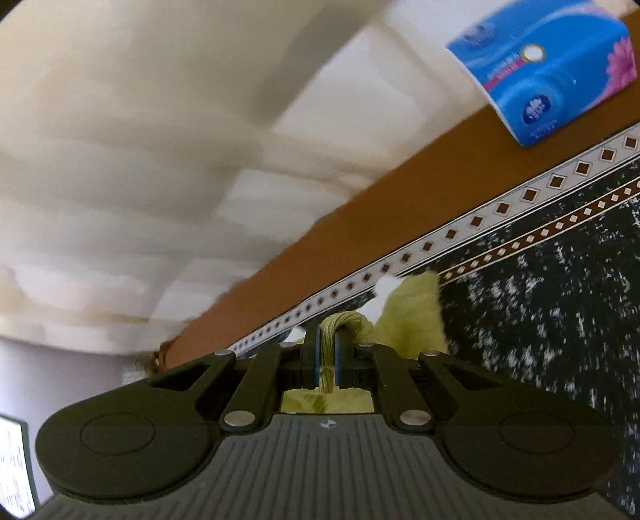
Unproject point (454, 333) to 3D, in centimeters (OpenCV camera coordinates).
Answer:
(9.0, 4.9, 18.9)

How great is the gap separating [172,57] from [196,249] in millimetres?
268

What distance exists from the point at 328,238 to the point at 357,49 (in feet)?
0.668

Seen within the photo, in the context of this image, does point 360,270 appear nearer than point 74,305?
Yes

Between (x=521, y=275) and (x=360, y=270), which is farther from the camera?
(x=360, y=270)

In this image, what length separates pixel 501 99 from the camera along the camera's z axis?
139mm

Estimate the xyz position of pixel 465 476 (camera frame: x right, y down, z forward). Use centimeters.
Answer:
(2.5, 3.8, 3.9)

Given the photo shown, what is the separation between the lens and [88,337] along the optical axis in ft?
2.253

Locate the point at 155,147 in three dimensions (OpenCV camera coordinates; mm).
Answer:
(-147, -101, 220)

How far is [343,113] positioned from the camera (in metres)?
0.228

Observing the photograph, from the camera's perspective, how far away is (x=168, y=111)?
0.192 m

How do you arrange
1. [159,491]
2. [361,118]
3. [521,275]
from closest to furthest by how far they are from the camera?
[159,491], [521,275], [361,118]

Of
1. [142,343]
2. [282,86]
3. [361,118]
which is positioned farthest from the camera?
[142,343]

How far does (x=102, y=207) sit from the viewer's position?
10.33 inches

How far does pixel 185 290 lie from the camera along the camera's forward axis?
0.503 m

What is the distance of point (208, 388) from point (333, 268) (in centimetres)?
24.9

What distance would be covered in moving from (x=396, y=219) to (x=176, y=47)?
8.95 inches

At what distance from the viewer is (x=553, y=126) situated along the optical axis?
14.5 centimetres

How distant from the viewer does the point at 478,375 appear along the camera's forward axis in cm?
7.1

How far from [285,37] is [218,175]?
0.485 feet

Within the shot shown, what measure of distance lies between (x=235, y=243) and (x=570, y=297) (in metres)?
0.360

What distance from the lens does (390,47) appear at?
17.7cm

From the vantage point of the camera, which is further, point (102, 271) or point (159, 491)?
point (102, 271)
